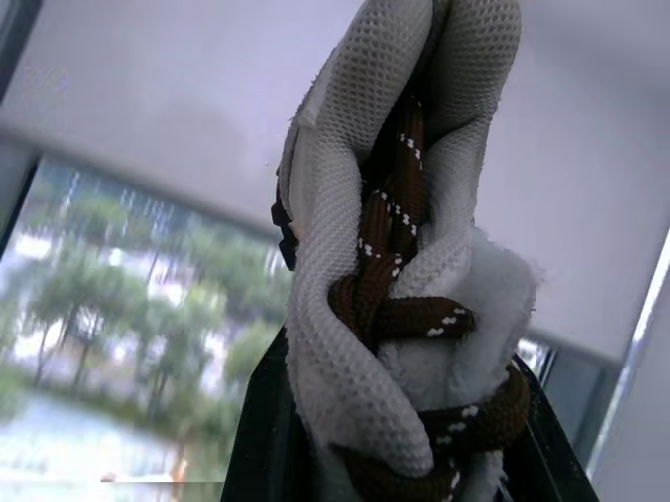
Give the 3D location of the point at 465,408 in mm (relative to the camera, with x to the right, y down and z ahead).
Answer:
(18, 23, 59)

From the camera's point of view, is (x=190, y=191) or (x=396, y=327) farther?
(x=190, y=191)

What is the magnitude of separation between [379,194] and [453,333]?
1.05 inches

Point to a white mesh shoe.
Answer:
(344,260)

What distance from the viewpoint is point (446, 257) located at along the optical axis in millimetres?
66

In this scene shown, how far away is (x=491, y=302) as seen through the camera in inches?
2.46

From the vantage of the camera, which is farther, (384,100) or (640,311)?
(640,311)

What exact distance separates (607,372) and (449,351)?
1110 millimetres

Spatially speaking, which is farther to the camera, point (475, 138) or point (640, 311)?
point (640, 311)

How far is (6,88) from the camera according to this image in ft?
2.065

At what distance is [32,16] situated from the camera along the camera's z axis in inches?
25.04

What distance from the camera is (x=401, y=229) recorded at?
0.068 meters

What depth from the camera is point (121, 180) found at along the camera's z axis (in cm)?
71.4

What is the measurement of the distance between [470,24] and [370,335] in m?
0.054

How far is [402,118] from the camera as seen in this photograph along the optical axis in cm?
7.6

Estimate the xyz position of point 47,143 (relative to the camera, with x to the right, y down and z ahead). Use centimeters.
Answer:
(-47.5, -17.3, 66.2)

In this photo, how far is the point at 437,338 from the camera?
0.201 ft

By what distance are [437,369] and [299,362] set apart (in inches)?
0.81
